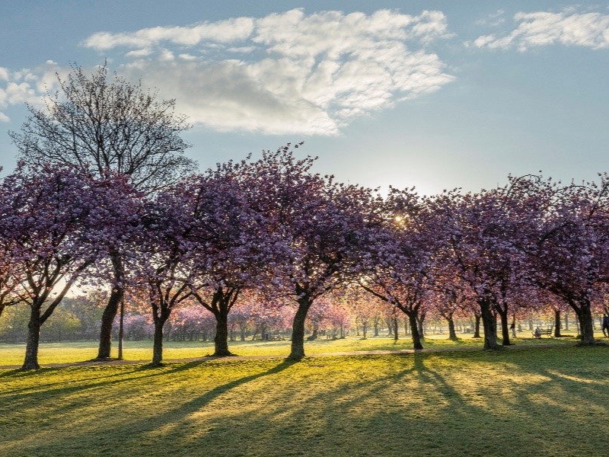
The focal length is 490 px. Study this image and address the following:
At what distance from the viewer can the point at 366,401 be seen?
48.7ft

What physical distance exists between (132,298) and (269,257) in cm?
1279

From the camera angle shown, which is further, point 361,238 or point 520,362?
point 361,238

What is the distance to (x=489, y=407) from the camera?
13199mm

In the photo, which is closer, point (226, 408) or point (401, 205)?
point (226, 408)

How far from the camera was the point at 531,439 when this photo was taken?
988 centimetres

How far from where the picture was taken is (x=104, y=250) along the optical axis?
80.2 ft

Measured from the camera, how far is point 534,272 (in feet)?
111

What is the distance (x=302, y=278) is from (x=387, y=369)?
7.51m

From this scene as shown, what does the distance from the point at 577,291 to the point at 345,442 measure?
3024 centimetres

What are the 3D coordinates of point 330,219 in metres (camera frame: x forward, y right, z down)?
(28.94, 1.55, -0.51)

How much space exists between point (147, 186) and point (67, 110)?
8204 millimetres

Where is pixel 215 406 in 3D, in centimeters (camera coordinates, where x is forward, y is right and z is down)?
(1467, -263, 527)

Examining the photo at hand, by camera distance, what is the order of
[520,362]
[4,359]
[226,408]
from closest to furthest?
[226,408] < [520,362] < [4,359]

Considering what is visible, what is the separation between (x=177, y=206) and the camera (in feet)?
87.2

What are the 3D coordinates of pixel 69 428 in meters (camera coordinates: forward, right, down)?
(12.29, -5.79, 4.93)

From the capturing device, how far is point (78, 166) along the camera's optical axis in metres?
28.9

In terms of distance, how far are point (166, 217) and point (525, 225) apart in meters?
23.3

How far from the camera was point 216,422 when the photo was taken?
1236 cm

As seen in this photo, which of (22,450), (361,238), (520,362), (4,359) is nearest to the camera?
(22,450)

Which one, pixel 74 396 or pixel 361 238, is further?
pixel 361 238

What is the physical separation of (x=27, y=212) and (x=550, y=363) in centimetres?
2718

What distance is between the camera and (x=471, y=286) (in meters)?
31.4
